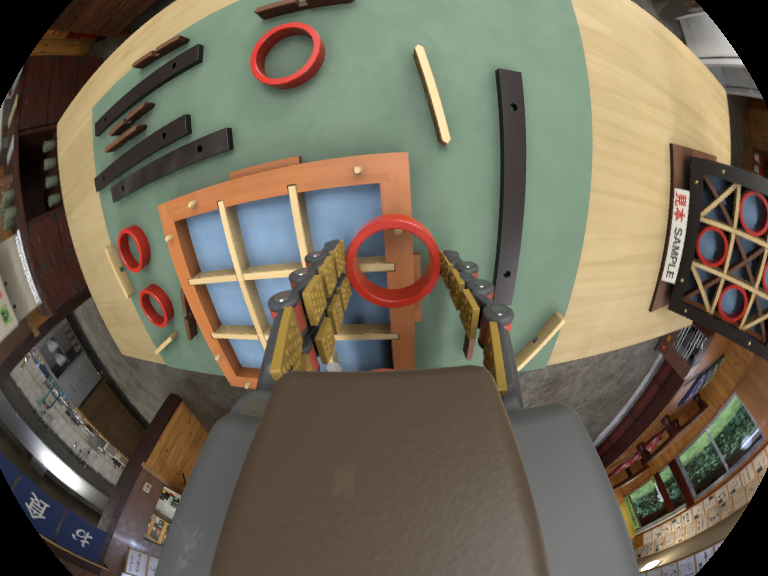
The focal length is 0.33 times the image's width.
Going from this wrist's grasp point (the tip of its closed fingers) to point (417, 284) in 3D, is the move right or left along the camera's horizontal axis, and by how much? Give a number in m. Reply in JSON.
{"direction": "right", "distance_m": 0.020}

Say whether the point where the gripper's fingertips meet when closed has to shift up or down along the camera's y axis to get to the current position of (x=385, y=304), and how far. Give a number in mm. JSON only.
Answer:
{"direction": "down", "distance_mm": 21}

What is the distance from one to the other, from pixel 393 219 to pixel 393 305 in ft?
0.217

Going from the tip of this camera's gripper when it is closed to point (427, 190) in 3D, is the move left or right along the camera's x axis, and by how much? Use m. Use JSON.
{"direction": "right", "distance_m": 0.034}

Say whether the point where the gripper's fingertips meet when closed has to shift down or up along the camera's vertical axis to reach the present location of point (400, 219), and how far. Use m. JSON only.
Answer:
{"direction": "up", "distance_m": 0.038}

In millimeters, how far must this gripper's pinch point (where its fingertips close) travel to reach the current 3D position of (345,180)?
90

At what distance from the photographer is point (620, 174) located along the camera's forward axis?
20.1 centimetres

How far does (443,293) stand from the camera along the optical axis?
0.899 ft

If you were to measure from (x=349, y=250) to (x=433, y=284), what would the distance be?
6.6 centimetres

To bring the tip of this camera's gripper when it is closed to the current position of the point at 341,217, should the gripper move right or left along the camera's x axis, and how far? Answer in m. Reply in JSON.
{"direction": "left", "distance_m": 0.045}

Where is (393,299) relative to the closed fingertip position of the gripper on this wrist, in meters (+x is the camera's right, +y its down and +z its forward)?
(0.001, 0.017, 0.027)

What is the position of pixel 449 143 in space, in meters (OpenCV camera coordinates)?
(0.060, -0.131, 0.202)

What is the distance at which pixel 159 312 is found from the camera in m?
0.307

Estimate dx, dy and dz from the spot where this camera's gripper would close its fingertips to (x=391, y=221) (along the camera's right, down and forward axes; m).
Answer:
(-0.001, -0.036, -0.004)

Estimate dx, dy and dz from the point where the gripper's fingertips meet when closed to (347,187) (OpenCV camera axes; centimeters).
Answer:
(-3.9, -8.1, 4.5)

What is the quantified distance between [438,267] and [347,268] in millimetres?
65

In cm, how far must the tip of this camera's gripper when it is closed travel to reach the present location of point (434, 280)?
3.4

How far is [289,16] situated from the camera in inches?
5.32

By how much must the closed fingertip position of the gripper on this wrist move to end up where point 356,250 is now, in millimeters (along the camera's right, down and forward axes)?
(-25, -18, 7)

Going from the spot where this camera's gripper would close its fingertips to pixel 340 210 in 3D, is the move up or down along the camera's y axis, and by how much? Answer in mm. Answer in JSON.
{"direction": "up", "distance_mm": 63}
